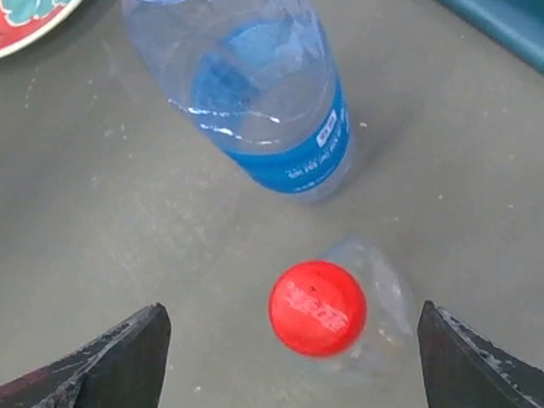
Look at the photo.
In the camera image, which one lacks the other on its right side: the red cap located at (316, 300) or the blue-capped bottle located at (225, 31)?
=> The red cap.
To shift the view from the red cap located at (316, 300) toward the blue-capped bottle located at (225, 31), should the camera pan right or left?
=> Left.
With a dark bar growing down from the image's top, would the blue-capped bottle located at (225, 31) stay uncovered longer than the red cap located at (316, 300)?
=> No.
